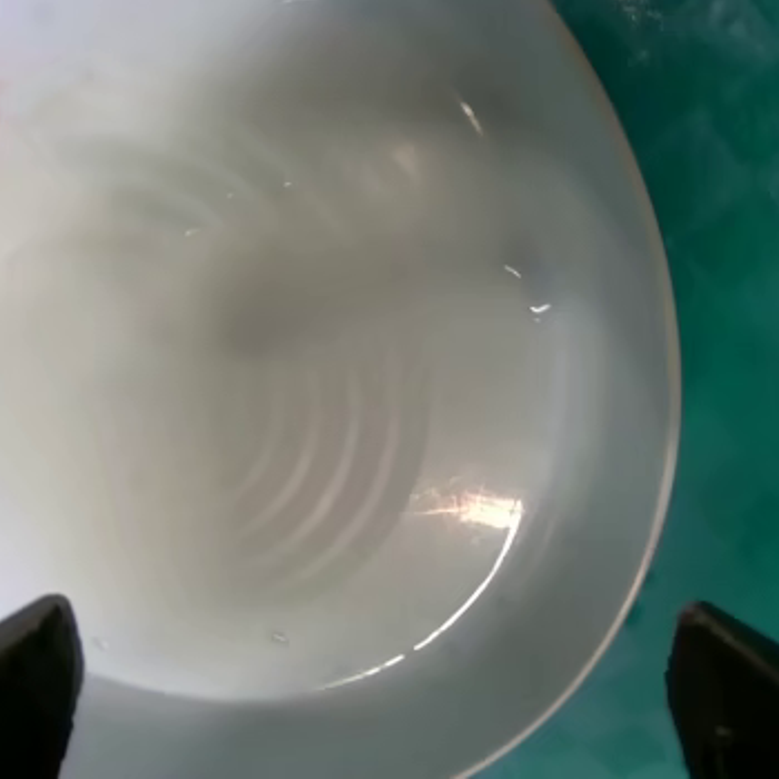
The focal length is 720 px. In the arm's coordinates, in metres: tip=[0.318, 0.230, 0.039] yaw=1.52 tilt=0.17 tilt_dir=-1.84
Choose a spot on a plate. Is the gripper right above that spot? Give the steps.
Plate: at (223, 355)
Spot straight below the gripper: (410, 480)
Offset right in the picture ≈ -0.035 m
Offset up in the picture ≈ 0.021 m
Picture right, in the arm's axes = (cos(yaw), sin(yaw)) = (cos(1.52), sin(1.52)) = (0.051, 0.999)
Picture up, in the arm's axes = (-sin(yaw), cos(yaw)) = (-0.999, 0.051)
Move = offset right * picture right + offset up * picture up = -0.035 * (0.051, 0.999) + 0.021 * (-0.999, 0.051) = (-0.023, -0.034) m
Target = tip + move = (0.318, 0.230) + (-0.023, -0.034) = (0.295, 0.196) m
Length of the move = sqrt((-0.023)^2 + (-0.034)^2) = 0.041 m
Lined up (within 0.02 m)? 0.041 >= 0.02, so no
